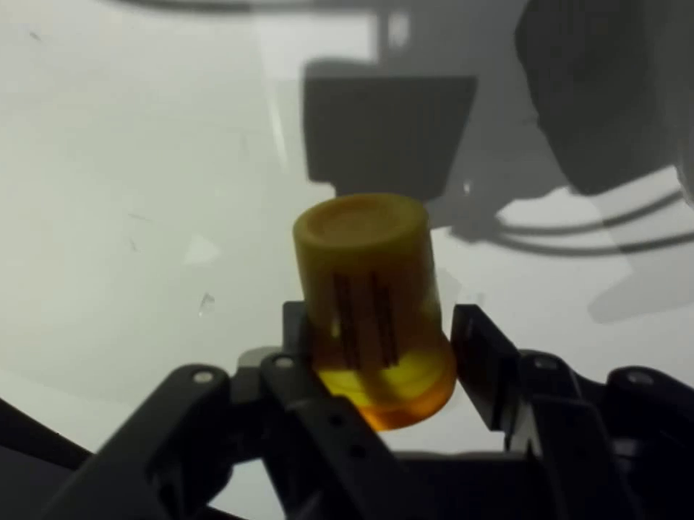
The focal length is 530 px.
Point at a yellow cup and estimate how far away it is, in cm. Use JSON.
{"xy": [371, 297], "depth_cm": 13.9}
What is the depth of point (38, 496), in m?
1.991
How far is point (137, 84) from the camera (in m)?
0.198
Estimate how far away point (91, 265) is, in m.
0.265
